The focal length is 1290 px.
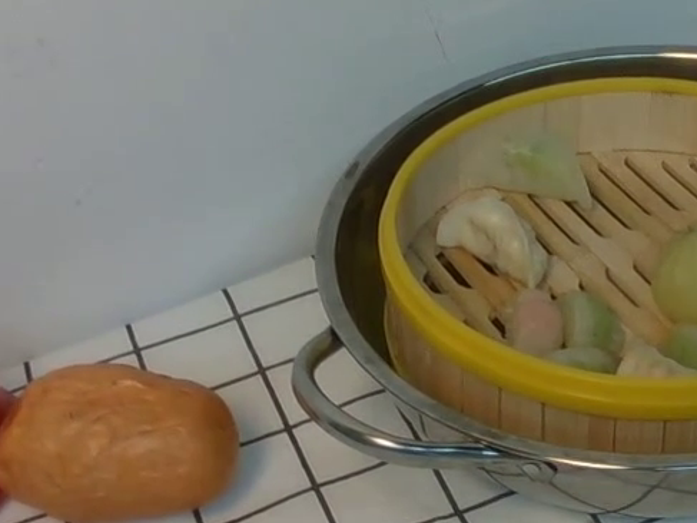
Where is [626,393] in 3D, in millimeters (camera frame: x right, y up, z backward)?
(95, -45, -435)

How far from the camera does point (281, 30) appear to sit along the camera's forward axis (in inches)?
22.48

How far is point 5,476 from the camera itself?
507 millimetres

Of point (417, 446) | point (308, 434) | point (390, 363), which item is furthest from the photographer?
point (308, 434)

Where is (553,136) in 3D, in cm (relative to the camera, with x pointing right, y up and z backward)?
(9.4, 5.8, -59.3)

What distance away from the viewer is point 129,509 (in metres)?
0.503

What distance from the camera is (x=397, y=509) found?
50.8 centimetres

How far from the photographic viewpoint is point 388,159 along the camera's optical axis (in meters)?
0.565

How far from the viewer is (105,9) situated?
0.534 metres

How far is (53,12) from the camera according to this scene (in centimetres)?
52.7

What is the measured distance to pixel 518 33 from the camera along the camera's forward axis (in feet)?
2.050

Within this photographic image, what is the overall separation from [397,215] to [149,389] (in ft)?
0.380

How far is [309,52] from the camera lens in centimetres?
58.3

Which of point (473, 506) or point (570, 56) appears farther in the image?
point (570, 56)

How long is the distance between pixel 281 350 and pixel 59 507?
12.4cm

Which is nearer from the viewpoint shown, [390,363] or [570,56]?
[390,363]

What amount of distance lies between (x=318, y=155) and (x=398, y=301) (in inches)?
5.85

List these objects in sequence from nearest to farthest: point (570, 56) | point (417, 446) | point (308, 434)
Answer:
point (417, 446) < point (308, 434) < point (570, 56)

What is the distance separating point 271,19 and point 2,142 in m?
0.120

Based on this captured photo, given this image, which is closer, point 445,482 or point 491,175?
point 445,482

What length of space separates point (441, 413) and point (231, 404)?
142 millimetres

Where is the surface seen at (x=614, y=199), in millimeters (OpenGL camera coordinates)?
(122, 29, -588)

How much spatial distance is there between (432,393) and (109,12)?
20.0 cm
